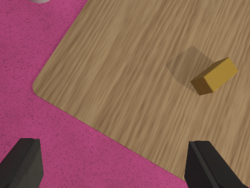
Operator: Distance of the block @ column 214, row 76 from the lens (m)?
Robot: The block @ column 214, row 76 sits 0.408 m from the camera.
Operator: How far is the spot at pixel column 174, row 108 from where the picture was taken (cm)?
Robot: Relative to the camera, the spot at pixel column 174, row 108 sits at a depth of 41.4 cm.
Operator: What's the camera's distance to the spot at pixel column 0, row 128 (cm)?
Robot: The spot at pixel column 0, row 128 has a depth from the camera of 31.2 cm.
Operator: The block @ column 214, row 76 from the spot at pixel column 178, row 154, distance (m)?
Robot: The segment joining the block @ column 214, row 76 and the spot at pixel column 178, row 154 has a length of 0.143 m.
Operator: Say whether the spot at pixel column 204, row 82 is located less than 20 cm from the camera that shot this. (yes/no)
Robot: no
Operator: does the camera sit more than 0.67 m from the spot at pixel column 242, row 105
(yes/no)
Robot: no
